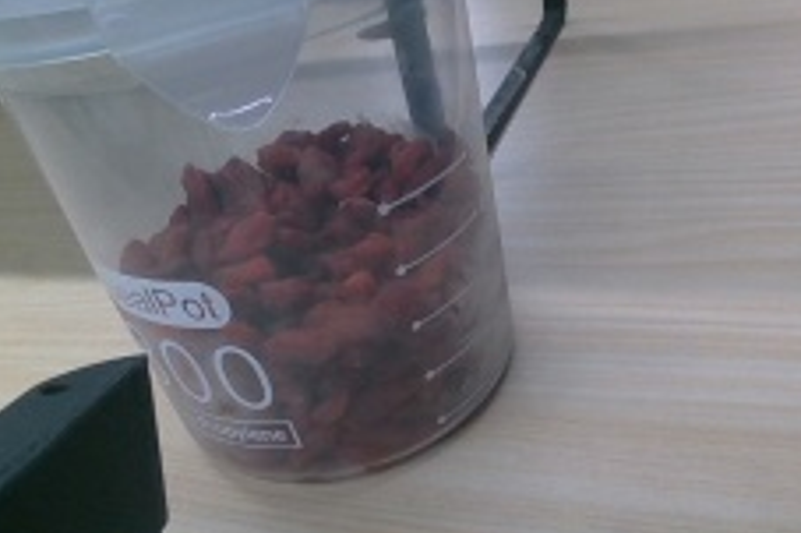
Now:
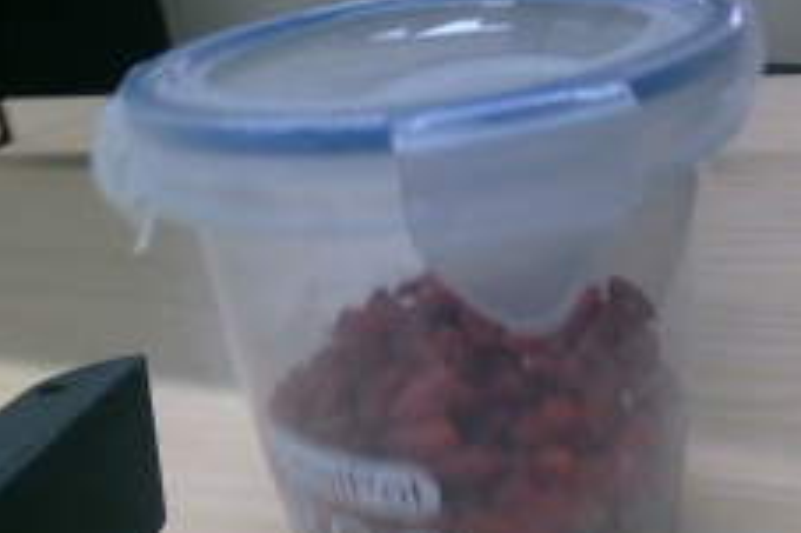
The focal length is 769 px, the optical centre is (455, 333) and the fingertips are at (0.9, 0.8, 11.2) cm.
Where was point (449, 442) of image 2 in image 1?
[266, 273]
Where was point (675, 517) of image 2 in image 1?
[508, 344]
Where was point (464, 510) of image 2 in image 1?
[273, 329]
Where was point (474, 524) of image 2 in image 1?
[278, 339]
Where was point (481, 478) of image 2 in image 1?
[290, 301]
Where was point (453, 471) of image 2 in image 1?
[264, 295]
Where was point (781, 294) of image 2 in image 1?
[661, 161]
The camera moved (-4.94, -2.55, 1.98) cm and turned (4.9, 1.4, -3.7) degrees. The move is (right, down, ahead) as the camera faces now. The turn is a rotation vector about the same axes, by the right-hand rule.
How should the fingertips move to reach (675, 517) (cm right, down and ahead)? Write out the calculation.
In image 1: (508, 344)
Lens distortion: small
With the camera's turn undone = (508, 344) rotated by (-4.9, -1.4, 3.7) degrees = (486, 413)
Parallax in x = 486 - 675 = -189 px
Pixels from centre = 486 - 455 = 31 px
Depth = (focal length * move right - pixels from centre * move ahead) / parallax = (769 * (-4.94) - 31 * 1.98) / (-189) = (-3798.86 - 61.38) / (-189) = -3860.24 / (-189) = 20.4 cm
Right of the camera = (x - centre x) * depth / focal length = (675 - 455) * 20.4 / 769 = 5.8 cm
Down from the camera = (y - centre y) * depth / focal length = (517 - 333) * 20.4 / 769 = 4.9 cm
From the fingertips = (right, down, depth) - fingertips = (5.8, 4.9, 20.4) - (0.9, 0.8, 11.2) = (4.9, 4.1, 9.2) cm
Between the fingers? no
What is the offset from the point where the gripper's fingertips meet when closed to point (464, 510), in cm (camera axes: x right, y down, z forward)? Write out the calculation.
In image 1: (273, 329)
Lens distortion: small
With the camera's turn undone = (273, 329) rotated by (-4.9, -1.4, 3.7) degrees = (251, 383)
Parallax in x = 251 - 464 = -213 px
Pixels from centre = 251 - 455 = -204 px
Depth = (focal length * move right - pixels from centre * move ahead) / parallax = (769 * (-4.94) - (-204) * 1.98) / (-213) = (-3798.86 - (-403.92)) / (-213) = -3394.94 / (-213) = 15.9 cm
Right of the camera = (x - centre x) * depth / focal length = (464 - 455) * 15.9 / 769 = 0.2 cm
Down from the camera = (y - centre y) * depth / focal length = (510 - 333) * 15.9 / 769 = 3.7 cm
From the fingertips = (right, down, depth) - fingertips = (0.2, 3.7, 15.9) - (0.9, 0.8, 11.2) = (-0.7, 2.9, 4.7) cm
Between the fingers? no
